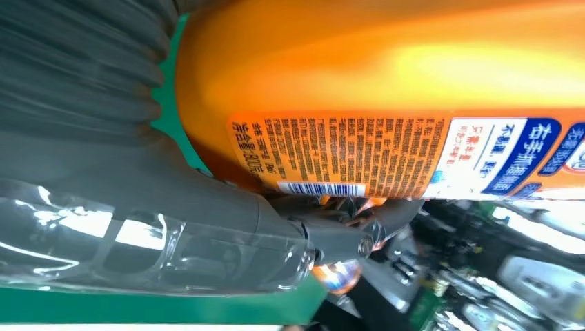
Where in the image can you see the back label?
(337,156)

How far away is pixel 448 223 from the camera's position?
1.555m

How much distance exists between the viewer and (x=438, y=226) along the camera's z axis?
158.3 centimetres
